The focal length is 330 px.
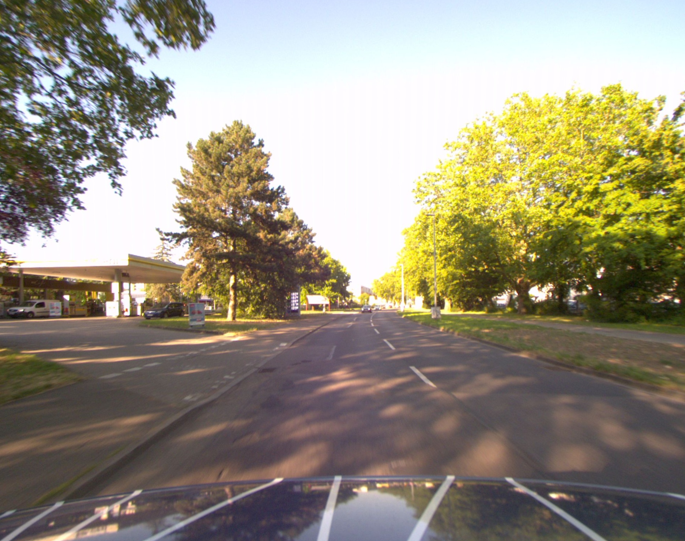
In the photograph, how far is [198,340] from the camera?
582 inches

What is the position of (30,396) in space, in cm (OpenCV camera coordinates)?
(-560, 226, 566)

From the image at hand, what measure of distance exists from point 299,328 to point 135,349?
1144cm

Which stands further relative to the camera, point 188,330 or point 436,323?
point 436,323

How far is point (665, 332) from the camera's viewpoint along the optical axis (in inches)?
743

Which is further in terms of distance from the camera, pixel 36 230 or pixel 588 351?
pixel 36 230

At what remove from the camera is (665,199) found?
2415cm

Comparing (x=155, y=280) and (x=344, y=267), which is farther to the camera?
(x=344, y=267)

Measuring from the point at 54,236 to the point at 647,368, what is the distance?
69.6 feet

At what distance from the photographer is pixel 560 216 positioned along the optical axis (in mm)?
26714

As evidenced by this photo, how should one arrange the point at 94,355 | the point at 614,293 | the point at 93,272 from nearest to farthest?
the point at 94,355 → the point at 614,293 → the point at 93,272

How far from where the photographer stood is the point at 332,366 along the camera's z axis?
28.8ft

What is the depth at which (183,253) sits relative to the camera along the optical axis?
25817mm

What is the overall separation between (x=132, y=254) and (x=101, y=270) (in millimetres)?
6774

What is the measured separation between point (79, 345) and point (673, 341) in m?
25.0

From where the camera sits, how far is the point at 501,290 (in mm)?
48102

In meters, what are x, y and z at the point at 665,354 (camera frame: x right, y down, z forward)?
(11.02, 2.92, 11.26)

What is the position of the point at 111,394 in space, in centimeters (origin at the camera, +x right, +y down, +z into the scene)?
(-442, 236, 605)

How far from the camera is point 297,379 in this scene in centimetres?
732

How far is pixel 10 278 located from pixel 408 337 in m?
17.2

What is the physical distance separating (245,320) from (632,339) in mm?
26522

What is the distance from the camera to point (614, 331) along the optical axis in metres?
20.2

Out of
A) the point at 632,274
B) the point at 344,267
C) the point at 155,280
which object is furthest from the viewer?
the point at 344,267
